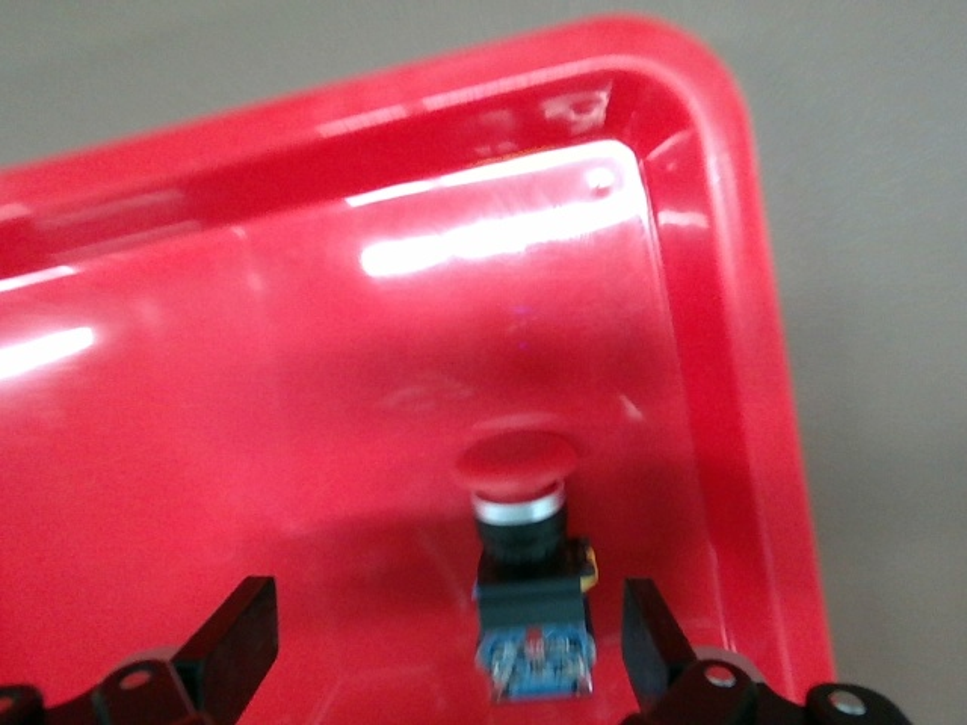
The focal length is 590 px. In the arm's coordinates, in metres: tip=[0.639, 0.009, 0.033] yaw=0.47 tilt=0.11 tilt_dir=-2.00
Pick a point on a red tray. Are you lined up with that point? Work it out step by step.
Red tray: at (274, 308)
Where the gripper would land: (469, 526)
Gap right in the image ≈ -0.065 m
Gap up in the image ≈ 0.077 m
Image right, in the arm's axes = (cos(yaw), sin(yaw)) = (cos(0.47), sin(0.47)) = (0.892, 0.453)
Image up, in the arm's axes = (-sin(yaw), cos(yaw)) = (-0.453, 0.892)
Move = gap right × image right + gap up × image up = -0.065 × (0.892, 0.453) + 0.077 × (-0.453, 0.892) = (-0.093, 0.039) m
Goal = tip + move = (0.639, 0.009) + (-0.093, 0.039) = (0.546, 0.048) m
Length of the move = √((-0.093)² + 0.039²) = 0.101 m
Lined up (within 0.02 m)? 0.101 ≥ 0.02, so no
